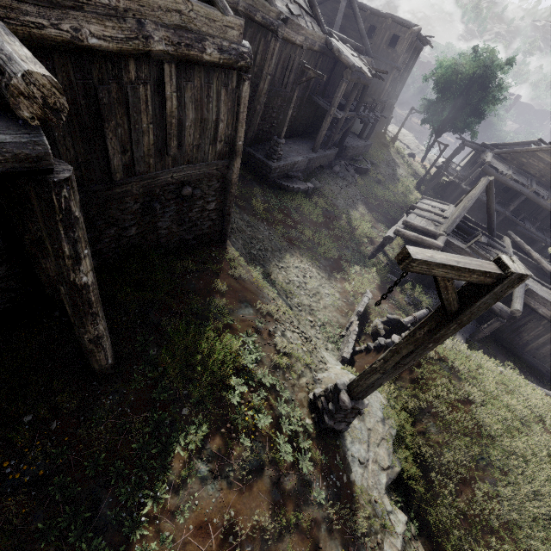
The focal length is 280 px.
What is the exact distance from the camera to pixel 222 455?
16.5ft

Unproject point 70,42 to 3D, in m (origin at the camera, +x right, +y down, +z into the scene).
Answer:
(-2.81, -3.19, 3.77)

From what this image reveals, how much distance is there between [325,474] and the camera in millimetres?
5316

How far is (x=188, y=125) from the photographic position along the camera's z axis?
591 cm

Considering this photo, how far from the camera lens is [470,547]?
536cm

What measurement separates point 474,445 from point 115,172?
32.4 ft

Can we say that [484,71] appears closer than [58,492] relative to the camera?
No

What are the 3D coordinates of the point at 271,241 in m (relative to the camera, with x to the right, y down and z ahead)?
(-0.19, -1.65, 13.34)

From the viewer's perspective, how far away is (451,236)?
17016 millimetres

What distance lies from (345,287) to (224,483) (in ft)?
34.2

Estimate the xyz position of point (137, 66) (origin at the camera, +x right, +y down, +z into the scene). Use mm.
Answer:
(-2296, -3469, 4578)

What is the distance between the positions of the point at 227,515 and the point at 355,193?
70.5ft

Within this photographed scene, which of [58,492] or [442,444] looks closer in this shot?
[58,492]

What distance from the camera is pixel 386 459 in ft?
19.9

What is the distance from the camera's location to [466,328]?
15250 mm

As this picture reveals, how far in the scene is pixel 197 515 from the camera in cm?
436

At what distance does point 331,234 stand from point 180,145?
456 inches

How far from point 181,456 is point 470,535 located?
5933 mm

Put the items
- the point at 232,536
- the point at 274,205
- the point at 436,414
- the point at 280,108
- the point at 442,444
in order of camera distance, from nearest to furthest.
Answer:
the point at 232,536 < the point at 442,444 < the point at 436,414 < the point at 274,205 < the point at 280,108

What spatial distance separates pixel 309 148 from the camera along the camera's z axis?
64.6ft

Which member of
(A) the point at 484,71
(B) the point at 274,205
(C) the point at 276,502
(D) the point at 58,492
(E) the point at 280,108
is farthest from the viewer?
(A) the point at 484,71

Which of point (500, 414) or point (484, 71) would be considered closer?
point (500, 414)

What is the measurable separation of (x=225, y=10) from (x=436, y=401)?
32.2ft
